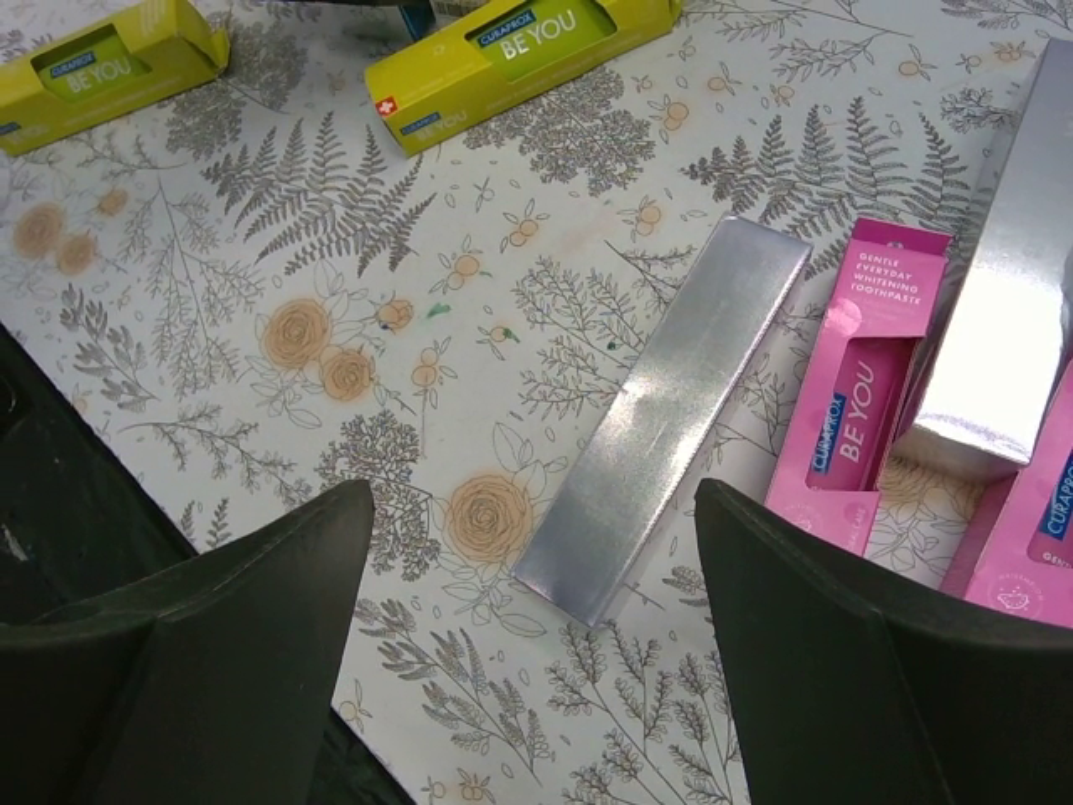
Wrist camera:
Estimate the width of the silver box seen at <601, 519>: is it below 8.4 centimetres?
yes
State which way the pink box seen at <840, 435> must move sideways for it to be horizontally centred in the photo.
left
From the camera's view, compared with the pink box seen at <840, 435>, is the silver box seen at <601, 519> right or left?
left
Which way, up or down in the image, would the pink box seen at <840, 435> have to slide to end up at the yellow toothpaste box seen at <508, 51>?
up
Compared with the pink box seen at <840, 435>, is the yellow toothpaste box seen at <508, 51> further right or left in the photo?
left
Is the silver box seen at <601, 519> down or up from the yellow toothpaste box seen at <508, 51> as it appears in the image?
down
